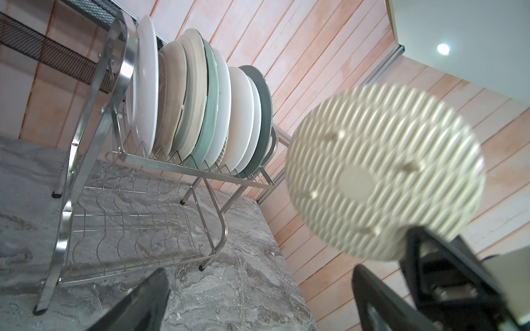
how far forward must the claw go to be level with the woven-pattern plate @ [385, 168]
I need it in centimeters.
Around 9.5 cm to go.
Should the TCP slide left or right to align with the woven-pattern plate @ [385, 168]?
Looks like right.
